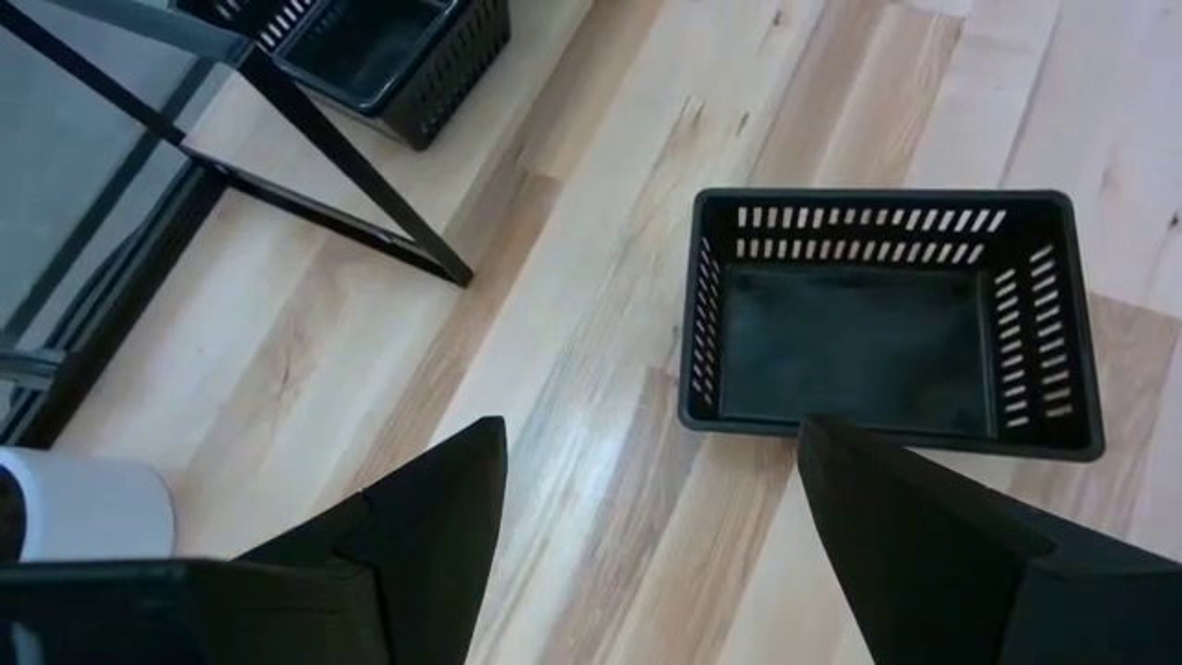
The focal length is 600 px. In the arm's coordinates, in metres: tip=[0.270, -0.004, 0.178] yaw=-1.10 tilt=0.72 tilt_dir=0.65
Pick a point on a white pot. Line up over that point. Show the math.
White pot: at (96, 501)
Spot straight below the gripper: (680, 517)
Offset right in the image ≈ -0.289 m
Offset up in the image ≈ 0.007 m
Image right, in the arm's axes = (cos(yaw), sin(yaw)) = (cos(-1.10), sin(-1.10)) = (0.454, -0.891)
Image up, in the arm's axes = (-sin(yaw), cos(yaw)) = (0.891, 0.454)
Move = offset right × image right + offset up × image up = -0.289 × (0.454, -0.891) + 0.007 × (0.891, 0.454) = (-0.125, 0.261) m
New position = tip + move = (0.270, -0.004) + (-0.125, 0.261) = (0.145, 0.257) m
Distance to move = √((-0.125)² + 0.261²) = 0.289 m
Lined up before the move (within 0.02 m)? 0.289 ≥ 0.02, so no
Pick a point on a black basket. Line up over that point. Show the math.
Black basket: at (889, 303)
Spot straight below the gripper: (680, 517)
Offset right in the image ≈ 0.110 m
Offset up in the image ≈ 0.102 m
Image right, in the arm's axes = (cos(yaw), sin(yaw)) = (cos(-1.10), sin(-1.10)) = (0.454, -0.891)
Image up, in the arm's axes = (-sin(yaw), cos(yaw)) = (0.891, 0.454)
Move = offset right × image right + offset up × image up = 0.110 × (0.454, -0.891) + 0.102 × (0.891, 0.454) = (0.141, -0.052) m
New position = tip + move = (0.270, -0.004) + (0.141, -0.052) = (0.411, -0.056) m
Distance to move = √(0.141² + (-0.052)²) = 0.150 m
Lined up before the move (within 0.02 m)? 0.150 ≥ 0.02, so no
